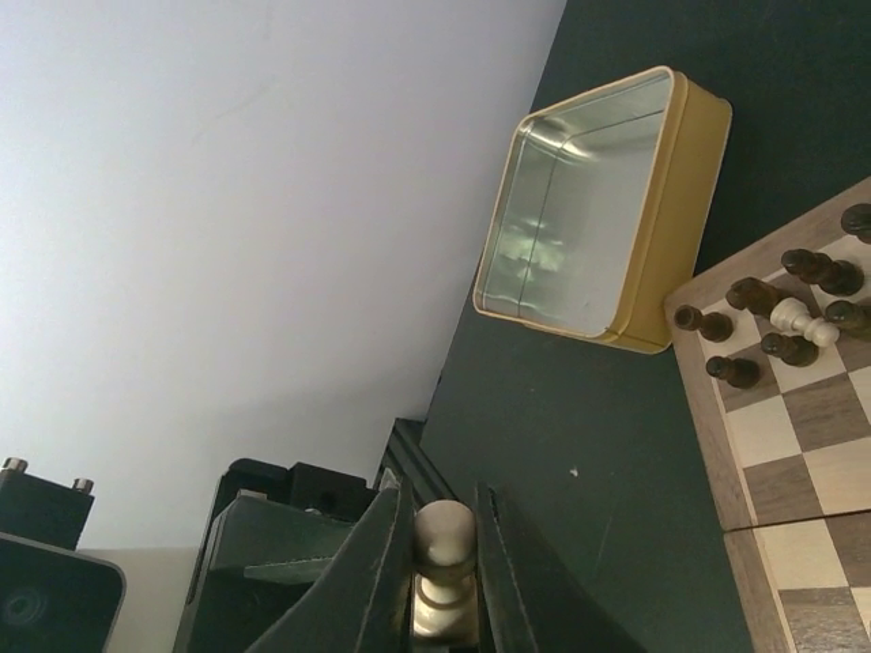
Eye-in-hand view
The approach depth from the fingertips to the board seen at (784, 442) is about 13.8 cm.
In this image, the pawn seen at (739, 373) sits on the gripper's right.
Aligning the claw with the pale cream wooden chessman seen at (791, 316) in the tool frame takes 16.8 cm to the right and 3.4 cm down.
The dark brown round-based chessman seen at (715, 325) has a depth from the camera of 29.1 cm.
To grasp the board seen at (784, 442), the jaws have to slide right.
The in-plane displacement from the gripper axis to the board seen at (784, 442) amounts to 16.7 cm to the right and 9.1 cm down.
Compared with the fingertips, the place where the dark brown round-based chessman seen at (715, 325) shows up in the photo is higher.
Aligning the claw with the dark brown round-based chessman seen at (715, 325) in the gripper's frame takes 15.1 cm to the right and 5.4 cm down.
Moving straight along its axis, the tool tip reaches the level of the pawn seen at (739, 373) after 16.6 cm.
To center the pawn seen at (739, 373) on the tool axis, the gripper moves 15.3 cm to the right and 6.8 cm down.
